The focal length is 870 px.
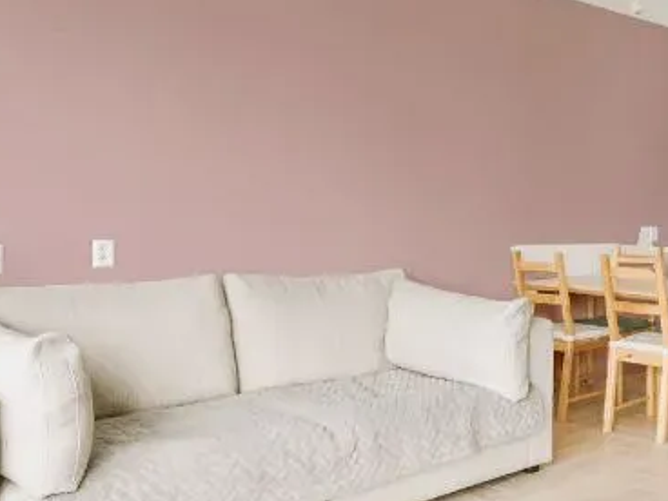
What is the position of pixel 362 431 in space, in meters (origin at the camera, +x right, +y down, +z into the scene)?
(0.11, 0.61, 2.97)

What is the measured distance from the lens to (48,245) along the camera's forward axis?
3.50 metres

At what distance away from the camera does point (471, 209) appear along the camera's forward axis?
4.62 m

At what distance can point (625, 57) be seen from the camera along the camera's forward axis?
5397 mm

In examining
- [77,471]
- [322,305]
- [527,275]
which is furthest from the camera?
[527,275]

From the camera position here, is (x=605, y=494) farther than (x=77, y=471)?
Yes

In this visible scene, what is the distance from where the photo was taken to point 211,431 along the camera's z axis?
287 cm

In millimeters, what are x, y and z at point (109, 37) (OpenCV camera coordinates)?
(-813, -815, 3588)

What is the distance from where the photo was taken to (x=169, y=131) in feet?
12.2

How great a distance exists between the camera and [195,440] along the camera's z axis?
2.77 m

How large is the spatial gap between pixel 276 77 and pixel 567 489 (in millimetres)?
2153

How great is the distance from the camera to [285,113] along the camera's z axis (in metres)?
4.00

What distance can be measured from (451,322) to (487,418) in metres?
0.46

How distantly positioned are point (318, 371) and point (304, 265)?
2.04 ft

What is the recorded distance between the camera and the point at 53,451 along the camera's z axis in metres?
2.48

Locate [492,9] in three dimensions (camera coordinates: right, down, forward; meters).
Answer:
(0.88, -1.33, 4.71)

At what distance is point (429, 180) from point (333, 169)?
22.6 inches

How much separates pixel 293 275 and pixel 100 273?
2.61 ft

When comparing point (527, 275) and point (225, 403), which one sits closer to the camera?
point (225, 403)

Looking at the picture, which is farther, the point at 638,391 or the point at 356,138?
the point at 638,391

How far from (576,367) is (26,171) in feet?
10.0

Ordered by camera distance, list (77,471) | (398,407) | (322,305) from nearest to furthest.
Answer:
(77,471) < (398,407) < (322,305)

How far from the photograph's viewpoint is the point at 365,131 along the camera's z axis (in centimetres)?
422
